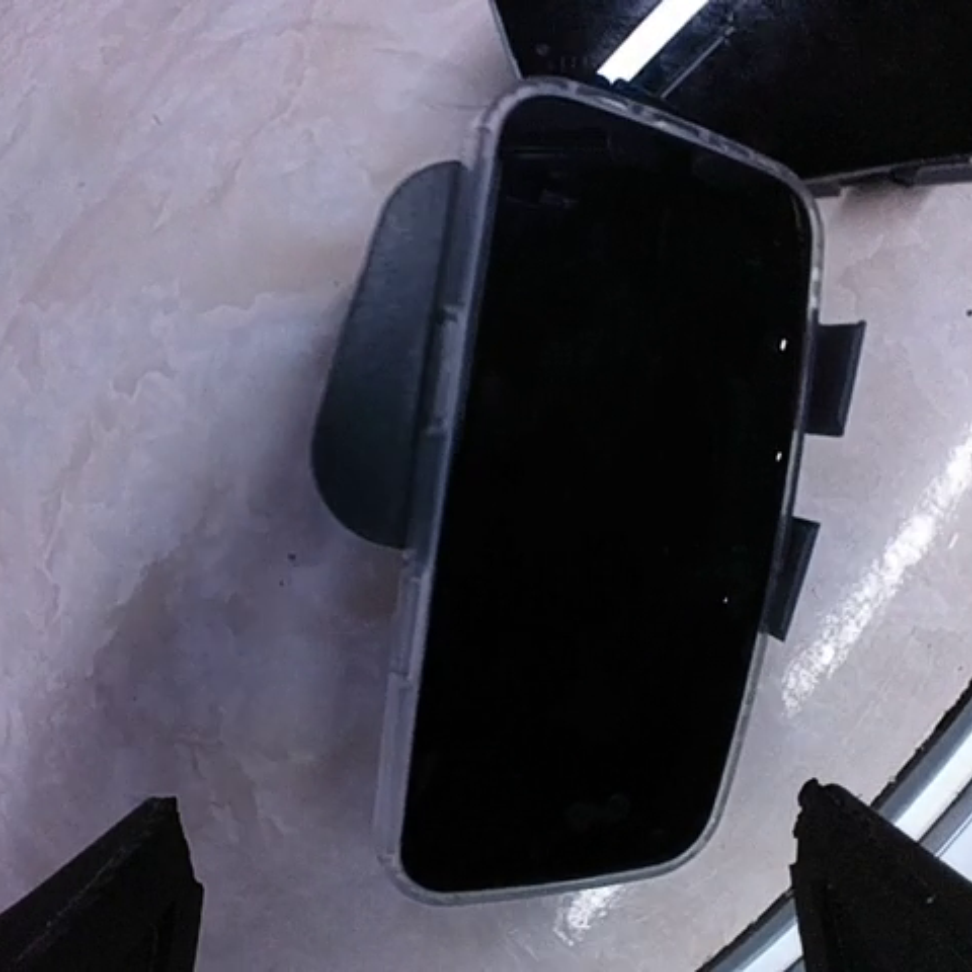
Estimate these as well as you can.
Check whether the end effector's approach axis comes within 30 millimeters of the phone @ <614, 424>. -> No
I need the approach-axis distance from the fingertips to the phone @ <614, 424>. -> 1.9 inches
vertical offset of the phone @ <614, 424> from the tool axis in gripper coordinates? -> 1.8 inches up
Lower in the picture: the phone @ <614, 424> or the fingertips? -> The fingertips
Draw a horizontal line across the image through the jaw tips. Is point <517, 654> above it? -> Yes
